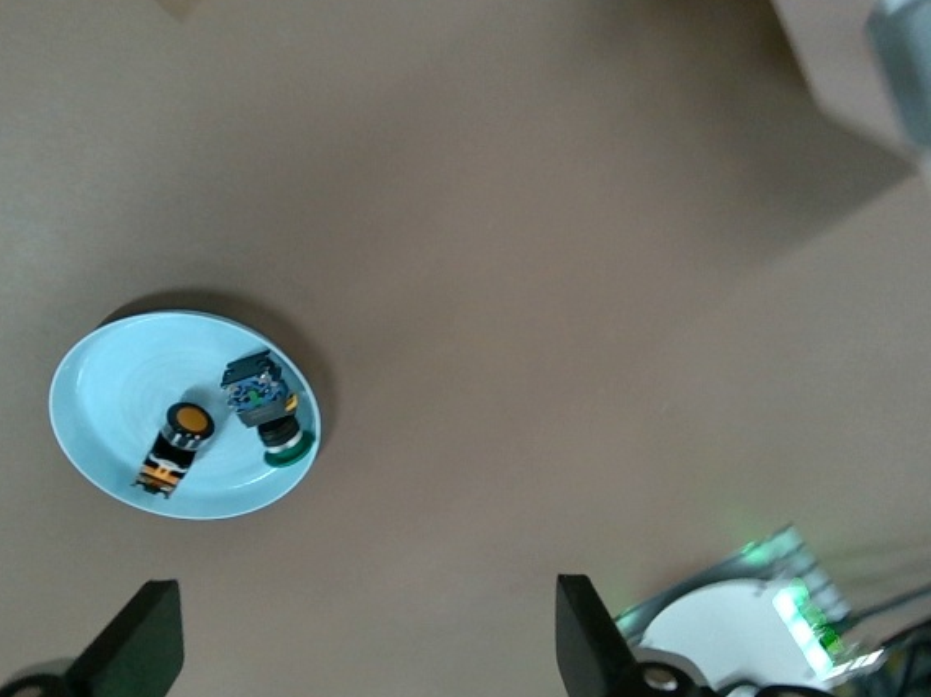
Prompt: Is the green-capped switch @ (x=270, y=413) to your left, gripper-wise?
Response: Yes

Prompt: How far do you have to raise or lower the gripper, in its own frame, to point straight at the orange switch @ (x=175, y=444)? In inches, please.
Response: Down by 1.0 in

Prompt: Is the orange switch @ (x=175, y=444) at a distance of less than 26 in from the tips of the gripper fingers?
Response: Yes

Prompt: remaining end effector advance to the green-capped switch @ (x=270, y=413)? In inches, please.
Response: 10.6 in

